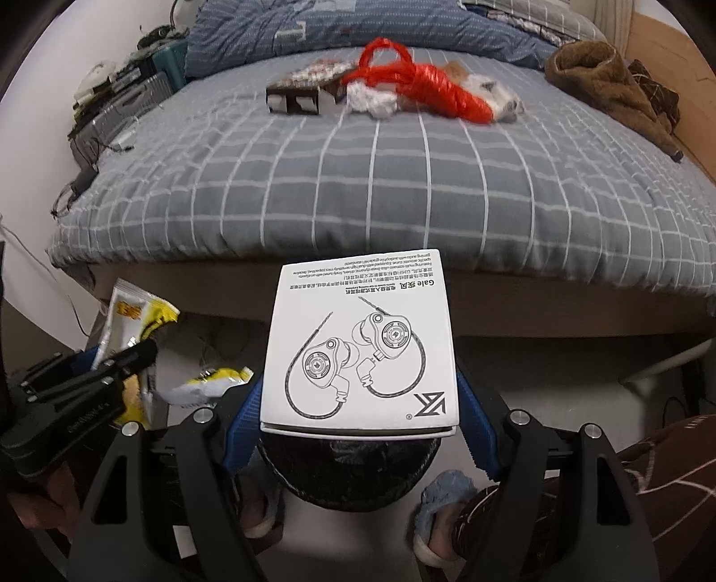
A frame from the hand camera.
Range to pixel <246, 444>? Measure in centimetres.
approx. 7.3 cm
Is pixel <476, 364> at less than 100 cm from the camera?
yes
What's the depth to pixel <243, 292>? Measure in centimetres.
approx. 37.7 cm
Let me know whether pixel <283, 348> is farther from the camera than 24 cm.
no
between pixel <314, 358> and pixel <193, 215> which is further from camera
pixel <193, 215>
Could you estimate how far pixel <406, 354> is from the camera? Measure in centimetres.
approx. 9.1 cm
How far off is pixel <283, 348> from pixel <246, 444>? Measure in centimetres.
approx. 3.9 cm
